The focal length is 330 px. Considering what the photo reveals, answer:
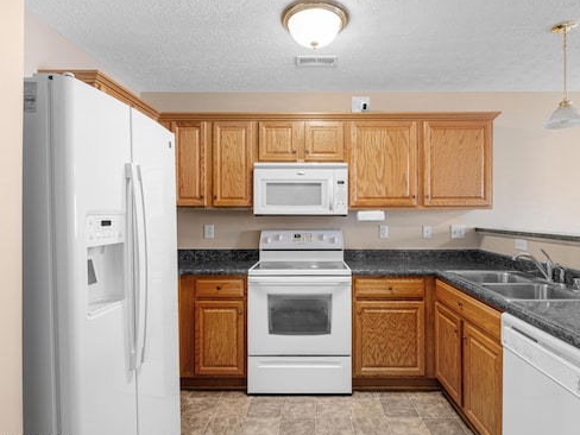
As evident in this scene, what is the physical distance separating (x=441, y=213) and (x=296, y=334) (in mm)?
1720

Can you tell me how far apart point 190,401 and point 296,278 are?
1.16 meters

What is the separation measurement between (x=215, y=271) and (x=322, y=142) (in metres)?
1.33

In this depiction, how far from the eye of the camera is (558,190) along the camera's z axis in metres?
2.88

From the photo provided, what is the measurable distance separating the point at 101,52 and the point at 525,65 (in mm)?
3123

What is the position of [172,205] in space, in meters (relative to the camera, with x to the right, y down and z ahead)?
(-0.61, -0.07, 1.85)

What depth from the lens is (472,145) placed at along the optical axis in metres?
2.60

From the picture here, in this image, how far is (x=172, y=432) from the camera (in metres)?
1.84

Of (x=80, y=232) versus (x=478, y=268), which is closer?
(x=80, y=232)

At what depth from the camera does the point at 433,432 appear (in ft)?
6.54

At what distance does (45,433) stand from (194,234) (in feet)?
7.01

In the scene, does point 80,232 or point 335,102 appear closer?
point 80,232

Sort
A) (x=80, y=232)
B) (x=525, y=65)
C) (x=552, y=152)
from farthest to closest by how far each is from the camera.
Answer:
(x=552, y=152), (x=525, y=65), (x=80, y=232)

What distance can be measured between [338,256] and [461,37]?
1895 millimetres

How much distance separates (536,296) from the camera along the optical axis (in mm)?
1890

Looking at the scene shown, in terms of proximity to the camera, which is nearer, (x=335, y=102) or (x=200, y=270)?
(x=200, y=270)

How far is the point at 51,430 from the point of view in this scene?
114cm

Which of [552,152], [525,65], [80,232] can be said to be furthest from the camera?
[552,152]

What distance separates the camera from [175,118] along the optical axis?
2816 millimetres

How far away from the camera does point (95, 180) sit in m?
1.21

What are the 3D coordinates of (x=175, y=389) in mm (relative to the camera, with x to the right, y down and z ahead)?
(-598, 914, 1872)

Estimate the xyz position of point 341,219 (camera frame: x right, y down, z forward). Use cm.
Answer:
(50, 1, 307)

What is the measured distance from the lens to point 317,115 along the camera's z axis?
2721 millimetres
